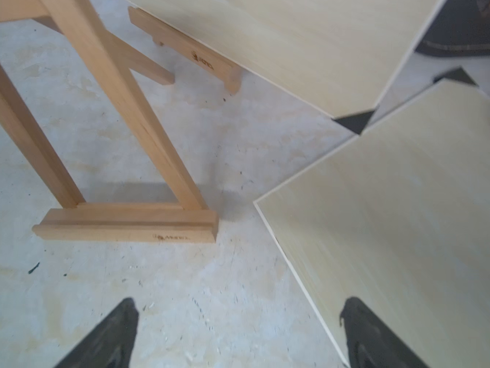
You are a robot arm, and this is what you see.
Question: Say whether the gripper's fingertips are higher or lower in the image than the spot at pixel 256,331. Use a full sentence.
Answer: In the image, the gripper's fingertips appear higher than the spot at pixel 256,331.

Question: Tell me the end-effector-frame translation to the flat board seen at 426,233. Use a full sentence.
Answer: Using the gripper's own axes, the move from the fingertips to the flat board seen at 426,233 is 18.8 centimetres to the right, 8.7 centimetres down and 13.3 centimetres forward.

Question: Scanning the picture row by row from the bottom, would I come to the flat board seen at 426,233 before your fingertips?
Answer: No.

